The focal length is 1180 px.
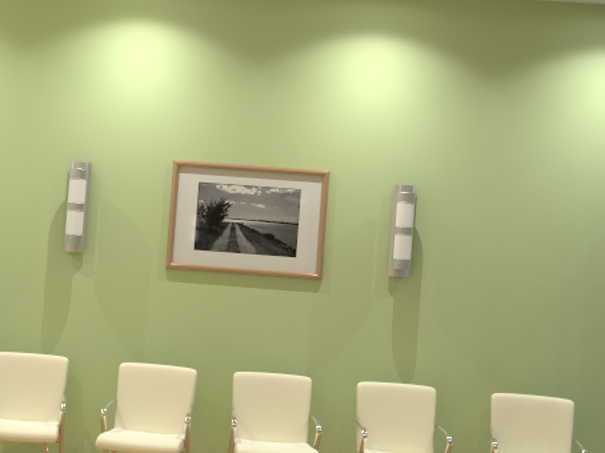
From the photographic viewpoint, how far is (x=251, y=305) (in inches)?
298

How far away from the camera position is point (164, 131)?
754 centimetres

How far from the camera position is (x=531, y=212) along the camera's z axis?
7649 mm

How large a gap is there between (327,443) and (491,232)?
5.53ft

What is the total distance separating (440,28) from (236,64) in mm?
1313

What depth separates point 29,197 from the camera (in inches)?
295

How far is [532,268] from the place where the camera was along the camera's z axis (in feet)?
25.1

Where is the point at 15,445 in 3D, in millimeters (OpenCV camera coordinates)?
(-1842, 1412, 7472)

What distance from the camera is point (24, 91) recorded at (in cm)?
750

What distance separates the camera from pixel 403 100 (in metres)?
7.62

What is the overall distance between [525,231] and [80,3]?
10.5 ft

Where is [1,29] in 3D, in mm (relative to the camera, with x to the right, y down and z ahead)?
(-1947, -1278, 7502)

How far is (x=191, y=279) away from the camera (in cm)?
754

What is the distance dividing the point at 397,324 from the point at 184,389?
1416 mm

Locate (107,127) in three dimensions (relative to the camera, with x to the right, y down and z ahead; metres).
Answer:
(-1.26, -0.64, 7.53)

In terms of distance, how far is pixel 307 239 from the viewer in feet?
24.9

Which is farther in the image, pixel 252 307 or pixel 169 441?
pixel 252 307

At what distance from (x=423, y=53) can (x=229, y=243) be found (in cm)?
172

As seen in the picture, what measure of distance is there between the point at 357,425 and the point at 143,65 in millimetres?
2640

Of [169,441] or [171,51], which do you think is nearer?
[169,441]

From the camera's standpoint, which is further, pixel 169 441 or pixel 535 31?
pixel 535 31
